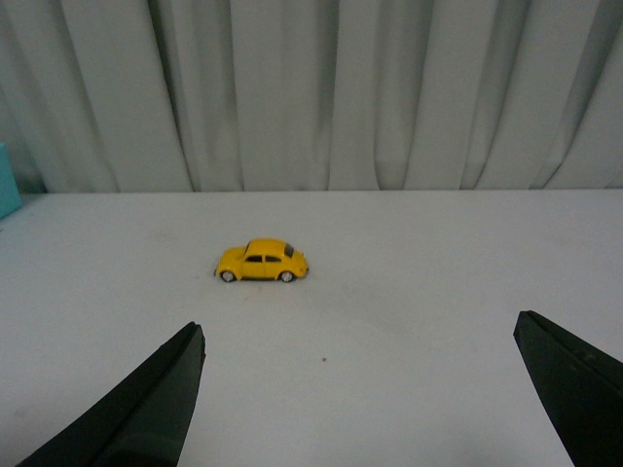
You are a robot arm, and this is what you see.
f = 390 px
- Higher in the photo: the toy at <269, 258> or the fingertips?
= the toy at <269, 258>
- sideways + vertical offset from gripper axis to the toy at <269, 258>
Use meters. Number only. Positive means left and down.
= (0.061, 0.187)
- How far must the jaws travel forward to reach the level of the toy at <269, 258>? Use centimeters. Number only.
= 32.0
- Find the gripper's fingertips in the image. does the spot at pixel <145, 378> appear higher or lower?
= lower
